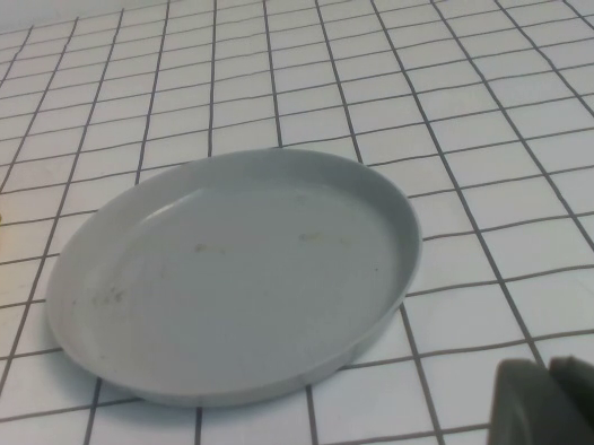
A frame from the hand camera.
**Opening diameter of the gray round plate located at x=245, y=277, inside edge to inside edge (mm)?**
183 mm.

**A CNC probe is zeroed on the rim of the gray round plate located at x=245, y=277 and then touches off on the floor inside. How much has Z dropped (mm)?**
15 mm.

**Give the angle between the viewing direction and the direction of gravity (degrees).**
54°.

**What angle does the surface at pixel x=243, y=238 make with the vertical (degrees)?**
89°.

